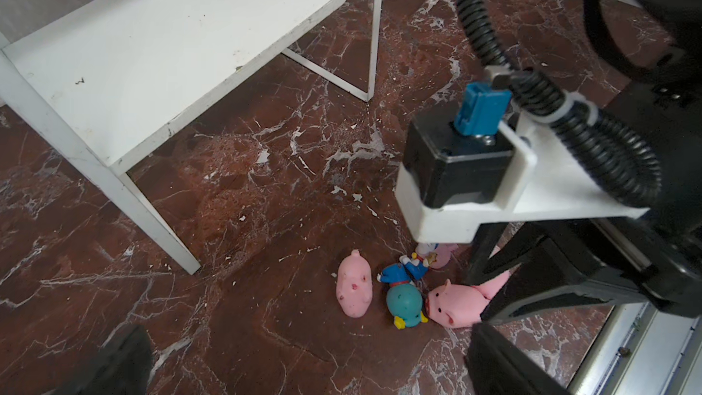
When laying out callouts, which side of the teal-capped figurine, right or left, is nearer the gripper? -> left
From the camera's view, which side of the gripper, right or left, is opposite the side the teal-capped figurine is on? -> left
